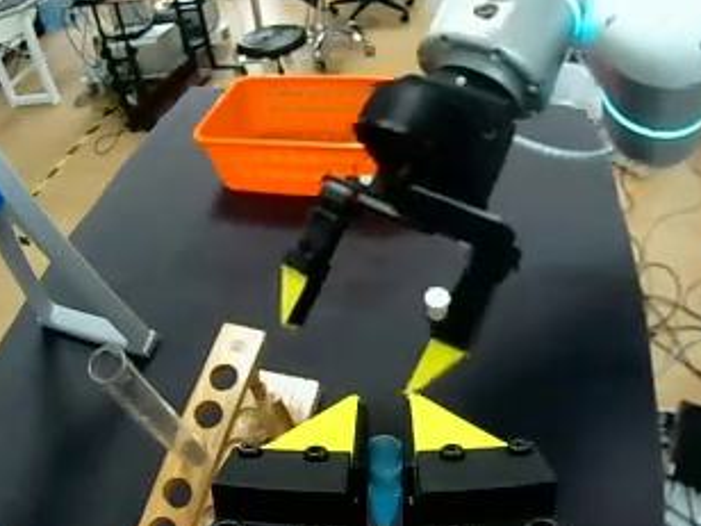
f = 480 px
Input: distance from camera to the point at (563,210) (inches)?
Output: 20.7 inches
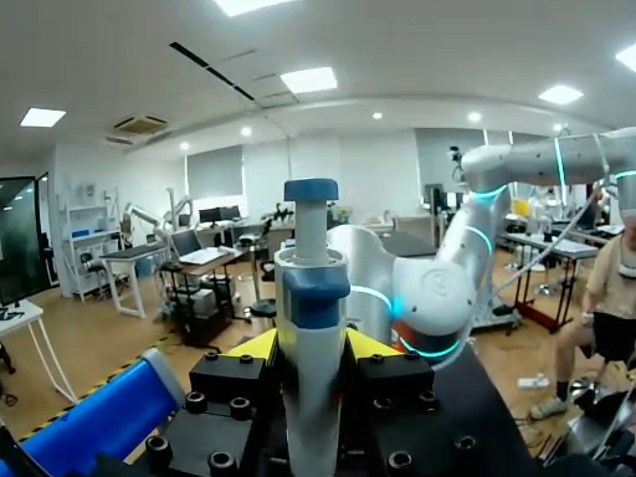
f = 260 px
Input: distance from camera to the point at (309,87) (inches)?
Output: 114.8 inches
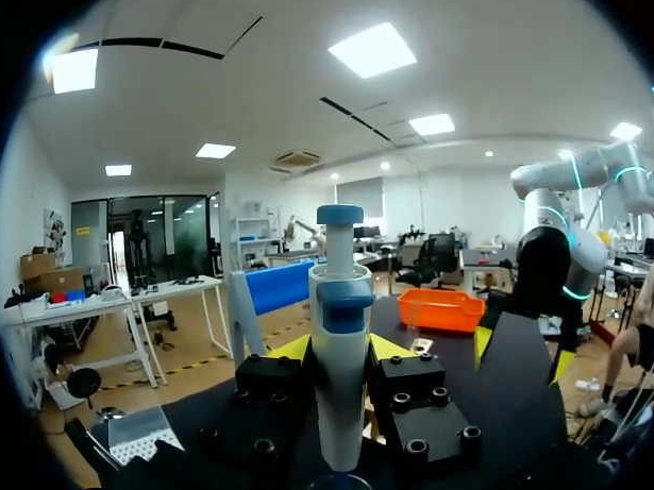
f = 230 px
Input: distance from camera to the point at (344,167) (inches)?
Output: 188.2 inches
